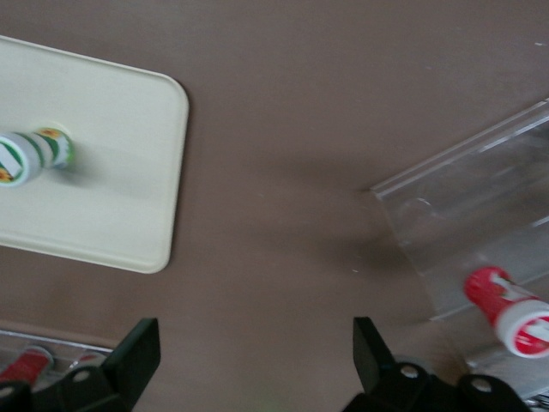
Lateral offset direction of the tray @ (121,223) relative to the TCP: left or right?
That's left.
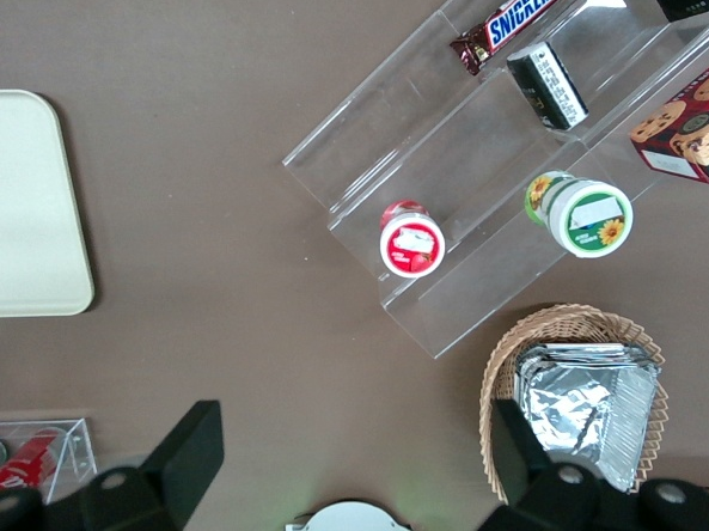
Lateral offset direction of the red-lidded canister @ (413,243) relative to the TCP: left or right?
That's right.
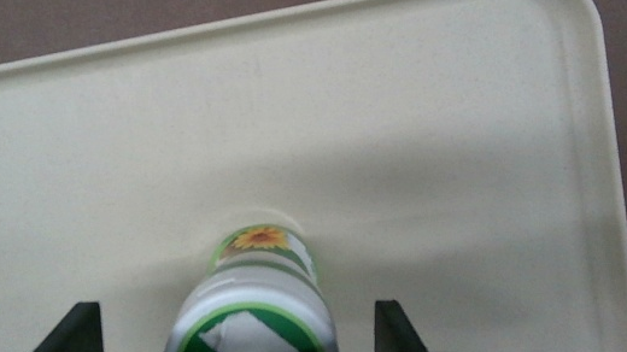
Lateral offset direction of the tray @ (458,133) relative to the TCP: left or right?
That's right.
